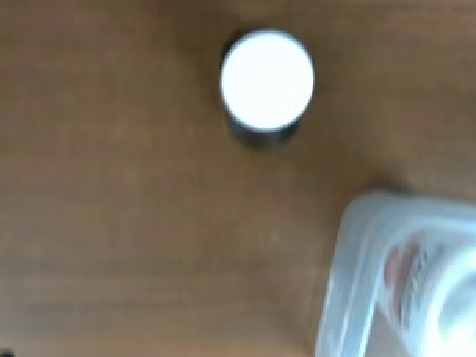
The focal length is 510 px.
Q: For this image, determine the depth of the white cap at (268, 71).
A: 160 mm
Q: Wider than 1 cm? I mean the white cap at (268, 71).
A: yep
